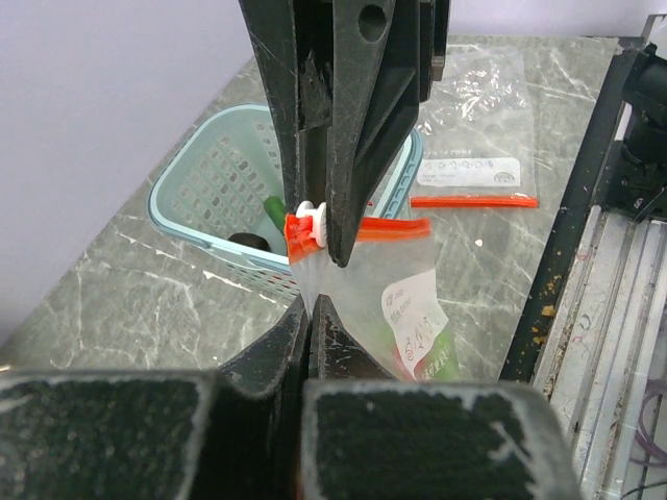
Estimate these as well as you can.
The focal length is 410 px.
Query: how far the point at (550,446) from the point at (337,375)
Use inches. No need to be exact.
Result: 2 inches
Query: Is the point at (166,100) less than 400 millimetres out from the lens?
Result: No
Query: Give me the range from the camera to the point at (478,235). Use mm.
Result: 513 millimetres
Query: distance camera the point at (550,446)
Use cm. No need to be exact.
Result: 3 centimetres
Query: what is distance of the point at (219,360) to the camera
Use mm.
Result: 526 millimetres
